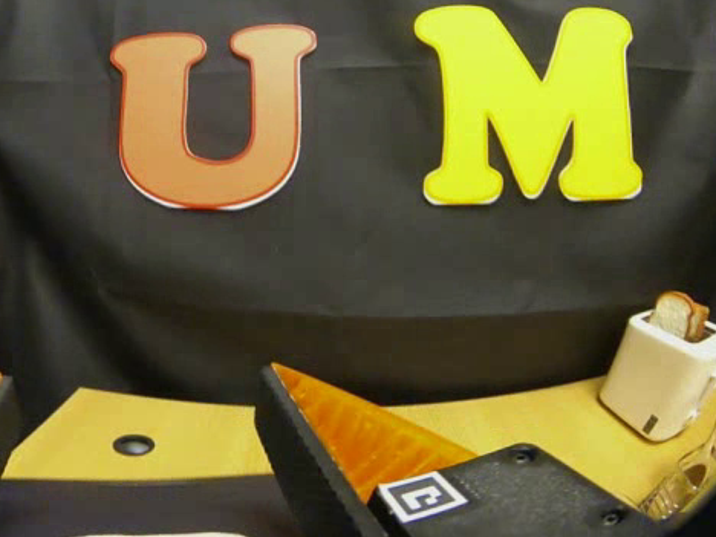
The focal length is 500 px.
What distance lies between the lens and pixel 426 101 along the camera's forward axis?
607 mm

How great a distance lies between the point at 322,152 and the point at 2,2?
0.63m

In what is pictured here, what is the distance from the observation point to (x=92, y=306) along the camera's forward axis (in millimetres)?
678

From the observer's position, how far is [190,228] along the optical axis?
63.9 cm

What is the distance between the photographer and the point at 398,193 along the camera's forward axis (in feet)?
2.10

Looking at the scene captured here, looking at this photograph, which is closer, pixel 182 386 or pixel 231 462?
pixel 231 462

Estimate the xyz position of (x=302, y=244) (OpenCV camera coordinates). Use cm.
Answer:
(-7.6, -3.8, 65.2)

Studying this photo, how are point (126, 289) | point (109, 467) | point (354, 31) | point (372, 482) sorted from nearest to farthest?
point (372, 482) → point (109, 467) → point (354, 31) → point (126, 289)

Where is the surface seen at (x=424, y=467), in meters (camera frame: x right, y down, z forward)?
(0.020, 0.051, 0.103)

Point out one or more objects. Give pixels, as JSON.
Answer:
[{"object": "toaster", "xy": [664, 369]}]

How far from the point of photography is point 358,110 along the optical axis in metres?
0.62

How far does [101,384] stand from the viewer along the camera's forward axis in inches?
28.93

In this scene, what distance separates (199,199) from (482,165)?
39.1cm

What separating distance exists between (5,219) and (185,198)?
33.2 centimetres

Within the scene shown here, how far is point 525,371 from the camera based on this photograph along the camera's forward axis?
72.1 cm

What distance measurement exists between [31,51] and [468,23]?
0.68 metres

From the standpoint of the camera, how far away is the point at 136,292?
2.158 feet

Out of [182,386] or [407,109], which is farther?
[182,386]
